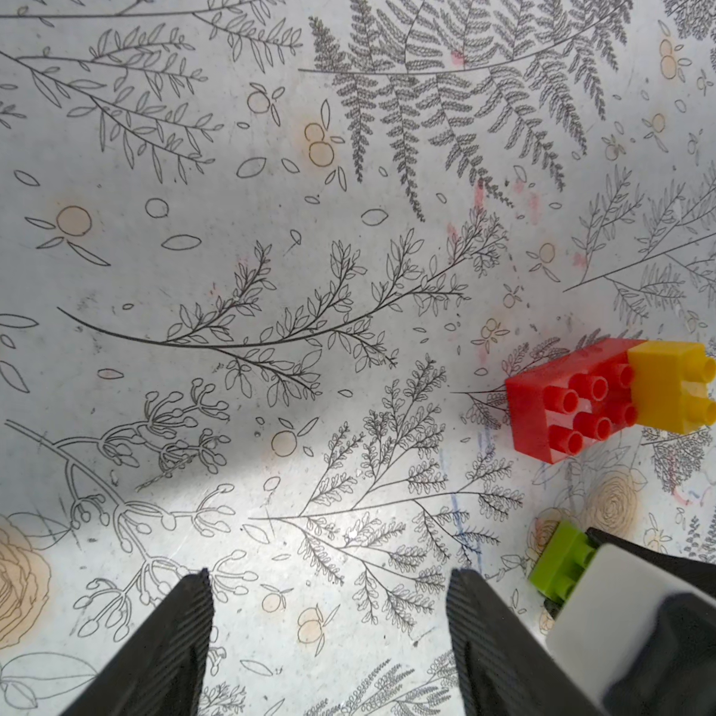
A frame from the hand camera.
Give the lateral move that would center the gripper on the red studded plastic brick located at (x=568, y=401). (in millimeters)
95 millimeters right.
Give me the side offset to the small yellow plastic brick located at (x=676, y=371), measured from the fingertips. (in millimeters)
134 millimeters right.
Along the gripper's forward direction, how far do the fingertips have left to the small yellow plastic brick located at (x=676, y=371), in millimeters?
Around 73 millimeters.
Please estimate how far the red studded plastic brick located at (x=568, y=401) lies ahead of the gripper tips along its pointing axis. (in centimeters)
Around 7.1 centimeters.
